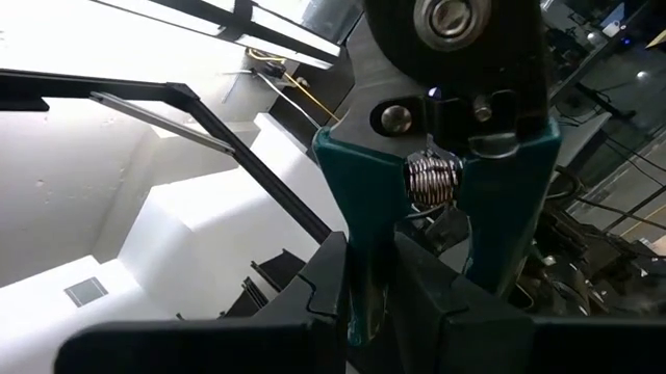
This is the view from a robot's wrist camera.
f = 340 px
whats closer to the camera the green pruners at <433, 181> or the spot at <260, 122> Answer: the green pruners at <433, 181>
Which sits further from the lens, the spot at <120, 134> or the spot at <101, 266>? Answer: the spot at <101, 266>
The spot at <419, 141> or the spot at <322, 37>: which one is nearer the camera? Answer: the spot at <419, 141>
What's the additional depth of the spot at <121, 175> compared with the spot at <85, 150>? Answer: 0.38 m
